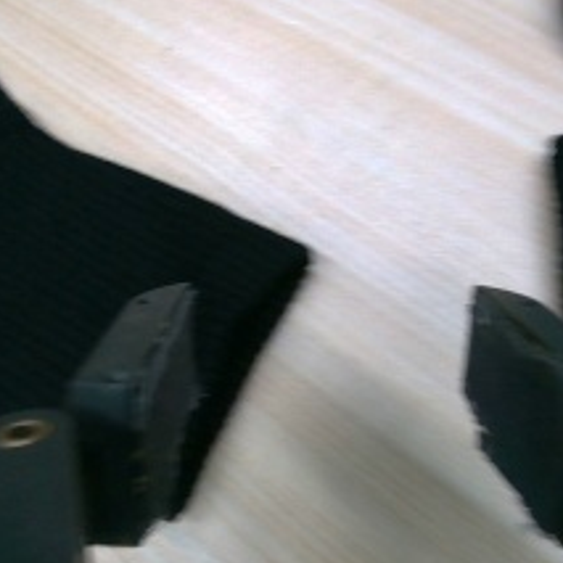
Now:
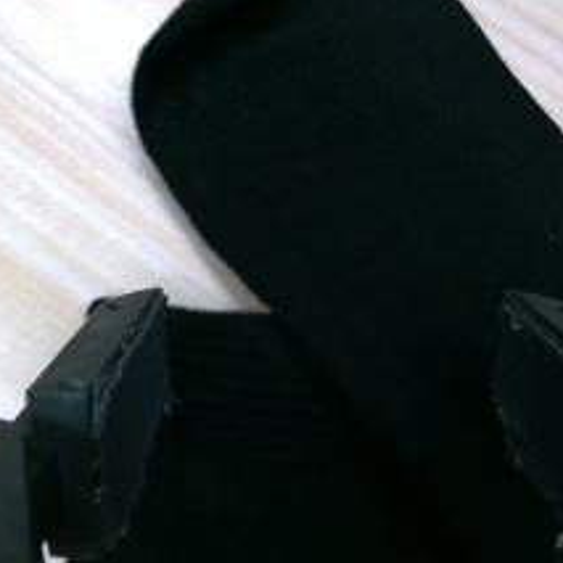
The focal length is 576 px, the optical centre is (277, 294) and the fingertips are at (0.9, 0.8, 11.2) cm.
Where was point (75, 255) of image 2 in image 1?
[516, 116]
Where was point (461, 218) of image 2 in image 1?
out of view
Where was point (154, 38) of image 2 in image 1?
out of view
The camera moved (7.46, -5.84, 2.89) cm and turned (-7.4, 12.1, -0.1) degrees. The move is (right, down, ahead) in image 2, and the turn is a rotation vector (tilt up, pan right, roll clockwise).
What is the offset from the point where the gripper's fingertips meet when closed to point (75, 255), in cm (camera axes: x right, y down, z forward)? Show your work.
In image 1: (516, 116)
Lens distortion: small
With the camera's turn undone = (516, 116) rotated by (7.4, -12.1, 0.1) degrees = (391, 45)
Shift in x = 391 - 75 = 316 px
Pixels from centre = 391 - 277 = 114 px
Depth = (focal length × move right - pixels from centre × move ahead) / shift = (576 × 7.46 - 114 × 2.89) / 316 = (4296.96 - 329.46) / 316 = 3967.5 / 316 = 12.6 cm
Right of the camera = (x - centre x) × depth / focal length = (75 - 277) × 12.6 / 576 = -4.4 cm
Down from the camera = (y - centre y) × depth / focal length = (255 - 294) × 12.6 / 576 = -0.9 cm
From the fingertips = (right, down, depth) - fingertips = (-4.4, -0.9, 12.6) - (0.9, 0.8, 11.2) = (-5.3, -1.7, 1.4) cm
Would the fingertips close on that exact spot? no
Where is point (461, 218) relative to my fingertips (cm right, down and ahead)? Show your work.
In image 1: out of view, so can't triangulate
Depth by eye ≈ 13.1 cm
Right of the camera = (x - centre x) × depth / focal length = (461 - 277) × 13.1 / 576 = 4.2 cm
Down from the camera = (y - centre y) × depth / focal length = (218 - 294) × 13.1 / 576 = -1.7 cm
From the fingertips = (right, down, depth) - fingertips = (4.2, -1.7, 13.1) - (0.9, 0.8, 11.2) = (3.3, -2.5, 1.9) cm
Would the fingertips close on that exact spot? no
